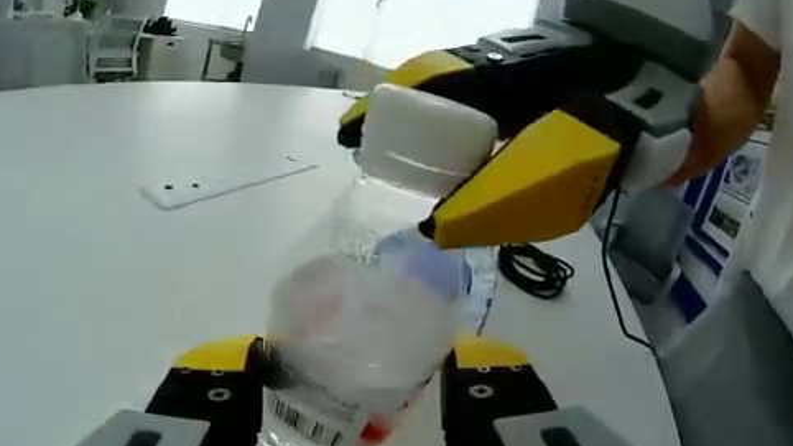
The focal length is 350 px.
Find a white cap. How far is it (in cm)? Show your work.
Position in the image: (428, 135)
Edge pixels: (366, 125), (480, 163)
Apparent size = √((480 - 366)² + (163 - 125)²) = 120 px
Actual size ≈ 2.7 cm
Distance = focal length · actual size / apparent size = 350 · 2.7 / 120 = 7.9 cm
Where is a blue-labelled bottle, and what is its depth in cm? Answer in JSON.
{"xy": [477, 264], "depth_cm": 36.4}
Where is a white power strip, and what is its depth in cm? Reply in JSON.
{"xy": [227, 183], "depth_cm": 40.2}
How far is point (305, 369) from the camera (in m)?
0.084
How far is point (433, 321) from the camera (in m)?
0.081
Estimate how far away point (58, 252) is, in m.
0.195
